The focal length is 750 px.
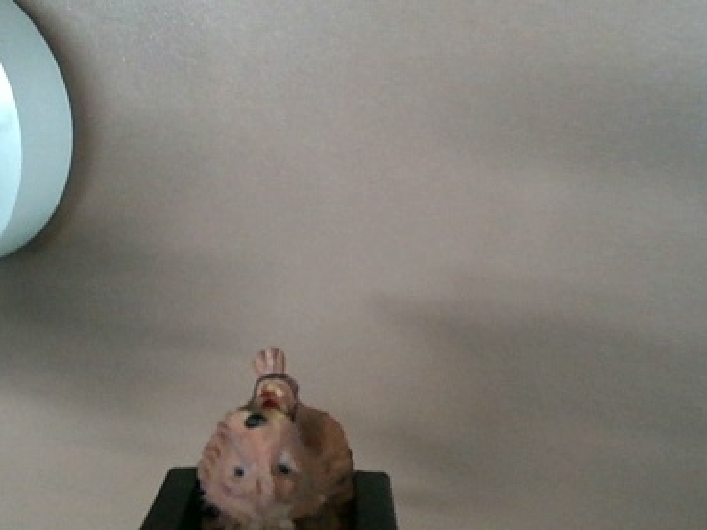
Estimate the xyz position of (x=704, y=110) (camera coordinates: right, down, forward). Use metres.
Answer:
(0.113, -0.050, 0.245)

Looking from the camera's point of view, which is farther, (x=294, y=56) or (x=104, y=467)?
(x=104, y=467)

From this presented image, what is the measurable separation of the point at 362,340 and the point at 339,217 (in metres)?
0.048

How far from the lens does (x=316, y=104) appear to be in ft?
0.848

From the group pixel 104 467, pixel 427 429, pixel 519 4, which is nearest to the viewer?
pixel 519 4

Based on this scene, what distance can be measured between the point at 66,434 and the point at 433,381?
0.157 metres

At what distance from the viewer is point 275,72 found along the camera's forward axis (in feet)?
0.843

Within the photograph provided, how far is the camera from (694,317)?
26.5 cm

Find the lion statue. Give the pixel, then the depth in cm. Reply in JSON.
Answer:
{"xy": [266, 492], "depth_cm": 13.2}

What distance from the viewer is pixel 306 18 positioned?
0.821ft

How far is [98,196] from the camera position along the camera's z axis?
0.278 meters

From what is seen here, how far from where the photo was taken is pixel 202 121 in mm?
265

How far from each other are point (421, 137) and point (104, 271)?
13.2 centimetres

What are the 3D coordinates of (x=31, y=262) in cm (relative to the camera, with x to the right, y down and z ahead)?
(-12.8, -0.1, 28.9)

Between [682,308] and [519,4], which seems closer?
[519,4]

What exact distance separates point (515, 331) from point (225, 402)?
117 millimetres

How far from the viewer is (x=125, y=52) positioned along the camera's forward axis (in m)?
0.261

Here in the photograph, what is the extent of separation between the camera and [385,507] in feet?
0.473
